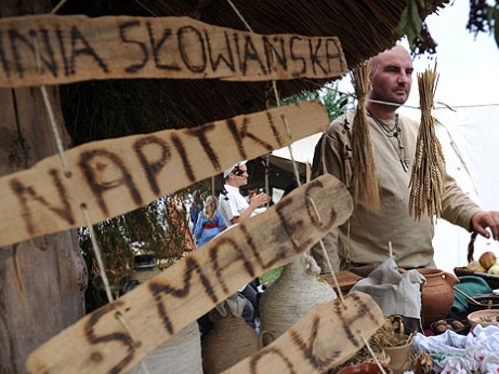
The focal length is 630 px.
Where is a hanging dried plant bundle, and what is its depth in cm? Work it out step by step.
Location: (427, 156)
Edges: (425, 213), (436, 62)
Apparent size = √((436 - 425)² + (213 - 62)²) = 151 px
Real size ≈ 51.5 cm
Distance = focal length × real size / apparent size = 630 × 51.5 / 151 = 214.9 cm
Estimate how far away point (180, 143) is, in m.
1.045
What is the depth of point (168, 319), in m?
0.999
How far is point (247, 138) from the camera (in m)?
1.120
